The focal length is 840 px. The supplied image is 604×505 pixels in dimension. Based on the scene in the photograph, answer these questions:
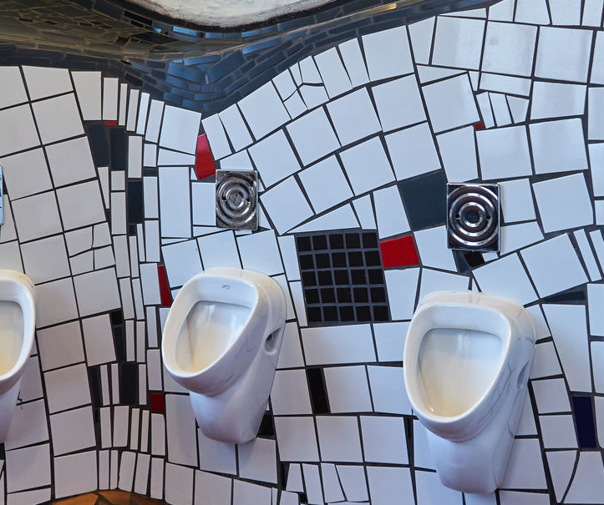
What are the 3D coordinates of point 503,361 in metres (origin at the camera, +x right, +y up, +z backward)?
(0.52, -0.28, -2.12)

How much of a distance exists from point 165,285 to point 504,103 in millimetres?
1387

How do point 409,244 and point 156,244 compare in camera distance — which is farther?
point 156,244

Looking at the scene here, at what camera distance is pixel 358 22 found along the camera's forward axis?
2.50 m

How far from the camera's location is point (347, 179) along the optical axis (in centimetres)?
258

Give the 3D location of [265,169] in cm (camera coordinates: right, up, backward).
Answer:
(-12, 27, -274)

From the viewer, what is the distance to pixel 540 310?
7.53 feet

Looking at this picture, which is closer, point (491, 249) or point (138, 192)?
point (491, 249)

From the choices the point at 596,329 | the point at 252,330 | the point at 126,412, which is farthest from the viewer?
the point at 126,412

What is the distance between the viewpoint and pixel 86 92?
2.98 meters

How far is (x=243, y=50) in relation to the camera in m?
2.73

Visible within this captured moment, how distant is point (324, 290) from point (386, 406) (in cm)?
42

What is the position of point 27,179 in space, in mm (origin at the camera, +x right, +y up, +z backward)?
(-922, 247, -2951)

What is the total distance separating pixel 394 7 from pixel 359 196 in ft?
1.84

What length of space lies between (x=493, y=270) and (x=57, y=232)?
1.54 meters

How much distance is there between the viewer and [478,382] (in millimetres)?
2287

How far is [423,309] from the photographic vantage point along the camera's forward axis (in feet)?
7.65

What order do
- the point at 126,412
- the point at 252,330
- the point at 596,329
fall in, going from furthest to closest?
1. the point at 126,412
2. the point at 252,330
3. the point at 596,329

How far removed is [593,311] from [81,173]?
1.80m

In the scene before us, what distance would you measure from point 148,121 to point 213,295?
0.66 metres

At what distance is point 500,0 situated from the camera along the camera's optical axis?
7.34 ft

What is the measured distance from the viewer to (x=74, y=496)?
3137 millimetres

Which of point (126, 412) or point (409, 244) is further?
point (126, 412)
